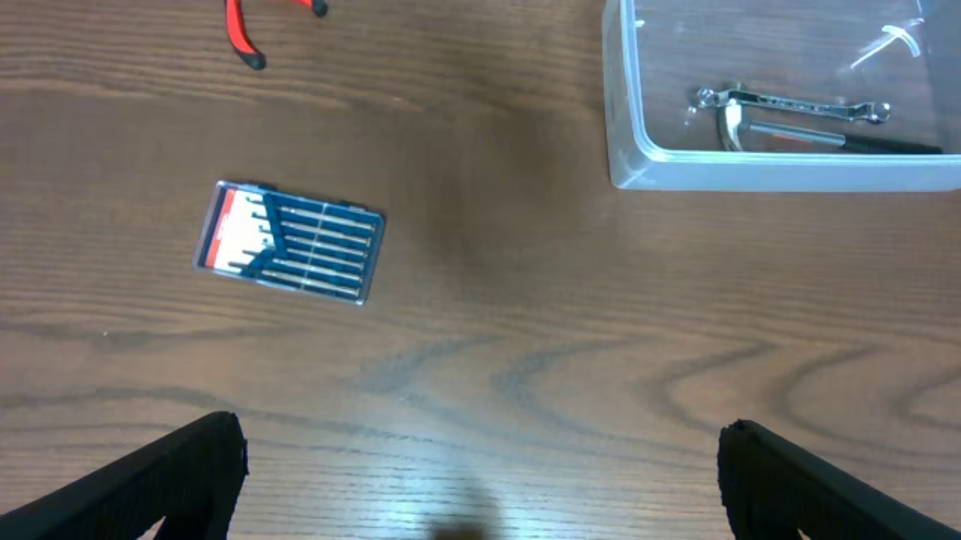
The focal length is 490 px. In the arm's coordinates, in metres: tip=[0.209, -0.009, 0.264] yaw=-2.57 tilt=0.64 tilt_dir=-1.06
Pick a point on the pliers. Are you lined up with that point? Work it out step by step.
Pliers: at (251, 57)
Spot straight below the gripper: (466, 382)
Offset right in the picture ≈ -0.177 m
Offset up in the picture ≈ 0.257 m
Picture right, in the arm's axes = (cos(yaw), sin(yaw)) = (cos(-2.57), sin(-2.57)) = (-0.841, -0.541)
Picture up, in the arm's axes = (-sin(yaw), cos(yaw)) = (0.541, -0.841)
Move = offset right * picture right + offset up * picture up = -0.177 * (-0.841, -0.541) + 0.257 * (0.541, -0.841) = (0.288, -0.120) m
New position = tip + move = (0.209, -0.009) + (0.288, -0.120) = (0.497, -0.129) m
Distance to move = sqrt(0.288^2 + (-0.120)^2) = 0.312 m
Lined up (within 0.02 m)? 0.312 >= 0.02, so no
